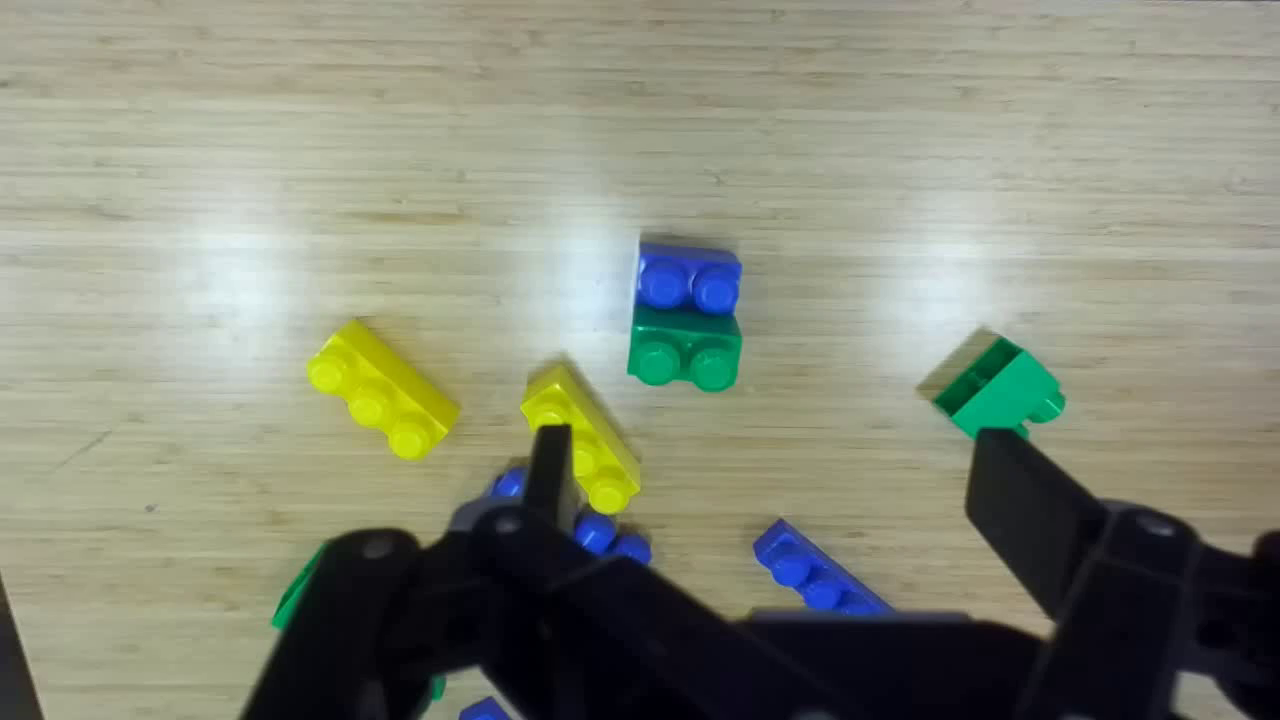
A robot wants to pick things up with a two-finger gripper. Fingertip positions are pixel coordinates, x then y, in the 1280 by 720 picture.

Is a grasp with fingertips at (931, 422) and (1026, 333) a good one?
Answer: Yes

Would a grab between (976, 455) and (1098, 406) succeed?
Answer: No

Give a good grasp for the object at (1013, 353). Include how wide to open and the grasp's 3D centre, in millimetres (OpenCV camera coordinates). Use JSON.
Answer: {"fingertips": [[928, 416], [1054, 370]], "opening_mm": 89, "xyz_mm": [244, 20, 511]}

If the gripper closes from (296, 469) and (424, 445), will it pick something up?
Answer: No

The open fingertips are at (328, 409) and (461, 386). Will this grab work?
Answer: Yes

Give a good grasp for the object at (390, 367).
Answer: [[365, 439], [411, 344]]

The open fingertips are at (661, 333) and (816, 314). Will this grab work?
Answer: No

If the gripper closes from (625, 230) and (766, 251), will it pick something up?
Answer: No

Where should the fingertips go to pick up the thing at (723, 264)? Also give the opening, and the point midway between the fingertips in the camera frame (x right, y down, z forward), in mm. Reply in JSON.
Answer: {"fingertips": [[618, 324], [750, 333]], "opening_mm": 77, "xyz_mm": [26, -20, 425]}

